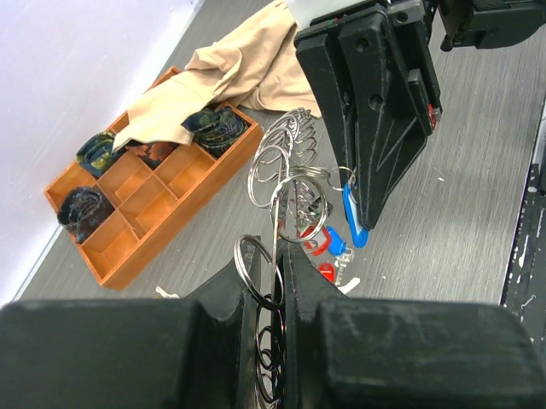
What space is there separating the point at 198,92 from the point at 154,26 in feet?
0.923

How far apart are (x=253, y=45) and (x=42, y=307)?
1.891 feet

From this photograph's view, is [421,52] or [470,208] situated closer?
[421,52]

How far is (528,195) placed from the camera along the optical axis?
41.8cm

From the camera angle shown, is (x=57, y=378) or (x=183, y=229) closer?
(x=57, y=378)

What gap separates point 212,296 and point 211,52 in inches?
21.47

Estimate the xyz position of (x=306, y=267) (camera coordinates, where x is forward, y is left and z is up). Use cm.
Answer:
(10.4, -1.0, -1.9)

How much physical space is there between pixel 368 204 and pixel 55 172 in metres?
0.634

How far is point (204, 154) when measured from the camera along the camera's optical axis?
59.2cm

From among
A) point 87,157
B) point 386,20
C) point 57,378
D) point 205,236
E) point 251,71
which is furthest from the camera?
point 87,157

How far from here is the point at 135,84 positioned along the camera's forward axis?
0.729 metres

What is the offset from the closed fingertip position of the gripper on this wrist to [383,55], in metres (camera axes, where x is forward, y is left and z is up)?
(0.031, -0.062, 0.099)

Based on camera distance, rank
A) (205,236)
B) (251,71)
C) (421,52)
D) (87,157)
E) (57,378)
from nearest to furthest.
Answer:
(57,378) → (421,52) → (205,236) → (251,71) → (87,157)

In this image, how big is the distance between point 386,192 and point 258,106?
415 mm

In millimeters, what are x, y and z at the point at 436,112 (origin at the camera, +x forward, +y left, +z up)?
(230, -113, 65)

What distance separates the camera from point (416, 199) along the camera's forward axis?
1.502 feet

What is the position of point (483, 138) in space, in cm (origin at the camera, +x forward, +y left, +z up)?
(46.5, -29.5, 9.5)

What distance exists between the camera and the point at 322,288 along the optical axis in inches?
3.43

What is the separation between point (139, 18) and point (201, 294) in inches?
31.05

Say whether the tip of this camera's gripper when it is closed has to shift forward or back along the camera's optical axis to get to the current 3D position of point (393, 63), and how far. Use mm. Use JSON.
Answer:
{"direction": "forward", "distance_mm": 43}

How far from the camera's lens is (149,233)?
0.507 m

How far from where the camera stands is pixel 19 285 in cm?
61.2

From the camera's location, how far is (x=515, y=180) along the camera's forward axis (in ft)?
1.409

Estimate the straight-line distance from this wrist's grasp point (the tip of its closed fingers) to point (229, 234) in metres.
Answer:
0.380

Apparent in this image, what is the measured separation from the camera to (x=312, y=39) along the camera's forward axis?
0.199m

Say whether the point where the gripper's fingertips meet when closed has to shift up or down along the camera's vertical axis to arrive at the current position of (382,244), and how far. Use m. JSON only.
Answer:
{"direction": "down", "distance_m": 0.034}

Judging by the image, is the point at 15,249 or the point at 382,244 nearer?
the point at 382,244
